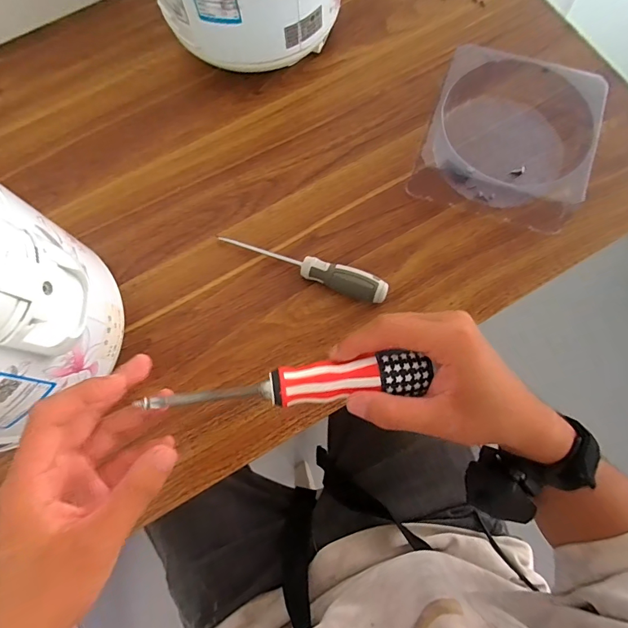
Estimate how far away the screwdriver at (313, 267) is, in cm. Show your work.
Edge pixels: (220, 237), (385, 299)
Real size across the view: about 17.9 cm
Apparent size = sqrt((385 - 220)^2 + (299 - 237)^2) = 176 px
Focal length: about 400 px
Depth = focal length * real size / apparent size = 400 * 17.9 / 176 = 40.7 cm
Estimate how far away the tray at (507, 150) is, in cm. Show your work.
Edge pixels: (432, 115), (594, 160)
Real size across the view: about 18.1 cm
Apparent size = sqrt((594 - 432)^2 + (160 - 115)^2) = 168 px
Depth = focal length * real size / apparent size = 400 * 18.1 / 168 = 43.1 cm
